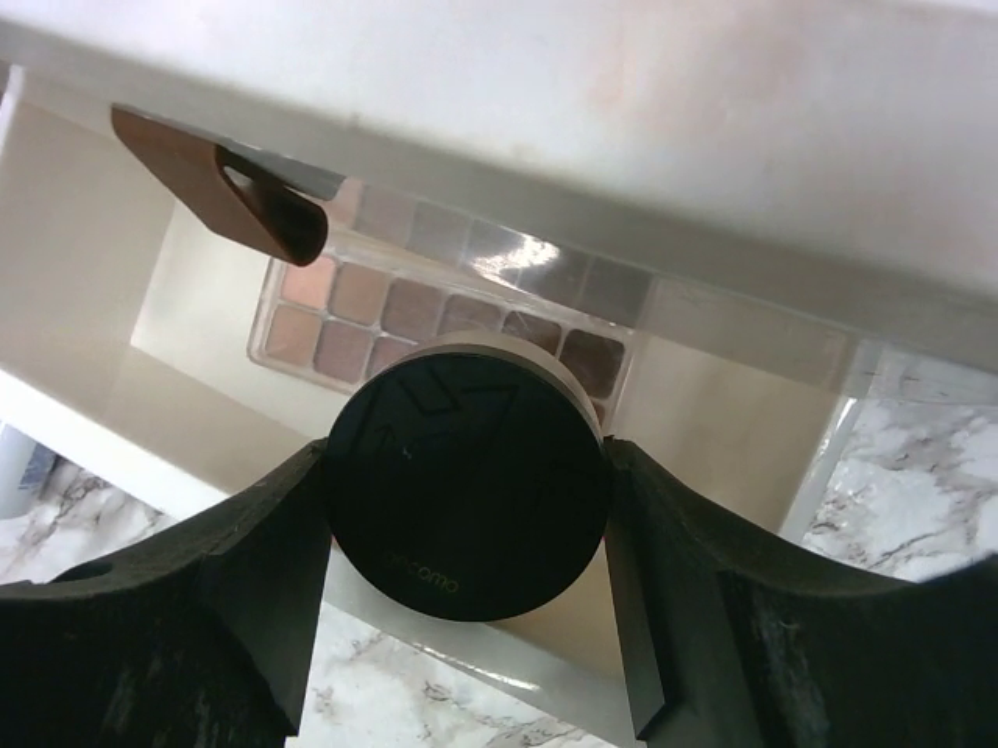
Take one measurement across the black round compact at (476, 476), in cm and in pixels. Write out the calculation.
Actual size ≈ 5.8 cm
Edges: (331, 489), (605, 465)
Size in pixels = sqrt((605 - 331)^2 + (489 - 465)^2) = 275 px
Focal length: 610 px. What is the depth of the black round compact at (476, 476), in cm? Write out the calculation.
Depth = focal length * actual size / size in pixels = 610 * 5.8 / 275 = 12.9 cm
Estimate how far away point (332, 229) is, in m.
0.216
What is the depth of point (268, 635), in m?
0.097
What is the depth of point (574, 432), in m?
0.123
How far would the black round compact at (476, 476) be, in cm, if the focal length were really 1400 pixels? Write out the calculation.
Depth = focal length * actual size / size in pixels = 1400 * 5.8 / 275 = 29.5 cm
